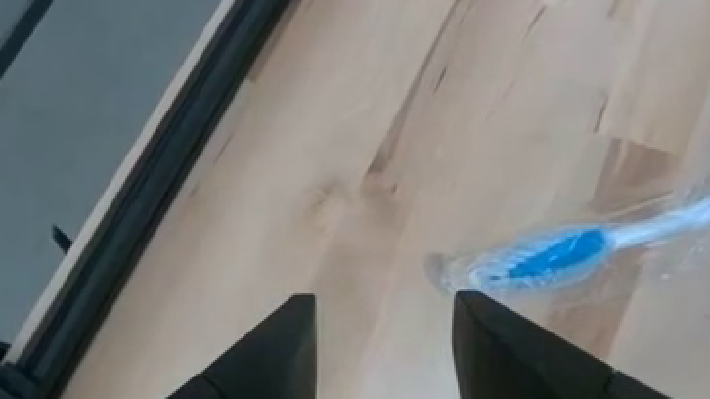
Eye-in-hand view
Measured left/right from the fingertips, the blue toothbrush at <556, 259> sits 3.9 centimetres right.
Only counting the approach direction, the blue toothbrush at <556, 259> is forward of the fingertip plane by 2.9 centimetres.
